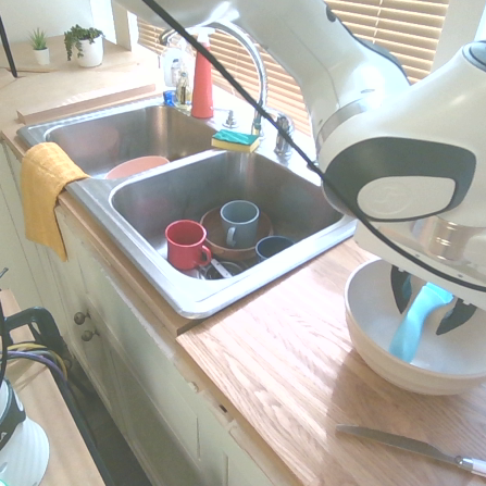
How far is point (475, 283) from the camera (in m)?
0.419
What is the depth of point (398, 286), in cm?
51.5
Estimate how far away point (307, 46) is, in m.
0.367
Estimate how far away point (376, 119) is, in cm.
31.3
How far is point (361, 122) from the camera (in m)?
0.318
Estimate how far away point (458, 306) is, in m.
0.464
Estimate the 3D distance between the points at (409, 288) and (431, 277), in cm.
6.0
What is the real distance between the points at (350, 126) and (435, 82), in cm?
6.4
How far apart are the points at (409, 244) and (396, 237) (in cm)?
1.5
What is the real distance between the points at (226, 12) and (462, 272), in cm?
33.3
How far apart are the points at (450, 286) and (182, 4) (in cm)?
38.3
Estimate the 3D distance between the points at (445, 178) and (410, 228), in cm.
14.0
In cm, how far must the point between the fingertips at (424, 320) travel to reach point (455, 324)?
5.3
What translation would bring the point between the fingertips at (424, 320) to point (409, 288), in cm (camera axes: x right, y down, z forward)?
-3.0, -4.3, -2.4
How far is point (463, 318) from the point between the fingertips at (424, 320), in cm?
7.1
